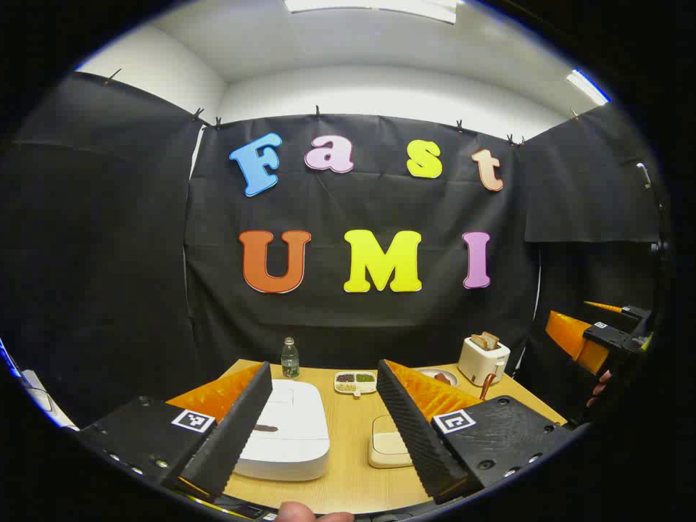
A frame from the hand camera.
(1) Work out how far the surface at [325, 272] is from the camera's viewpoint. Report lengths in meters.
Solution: 0.927 m.
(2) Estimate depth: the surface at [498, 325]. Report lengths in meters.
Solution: 0.873 m.
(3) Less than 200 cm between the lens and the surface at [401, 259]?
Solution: Yep.
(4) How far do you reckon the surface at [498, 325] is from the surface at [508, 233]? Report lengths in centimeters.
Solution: 47.9 cm.
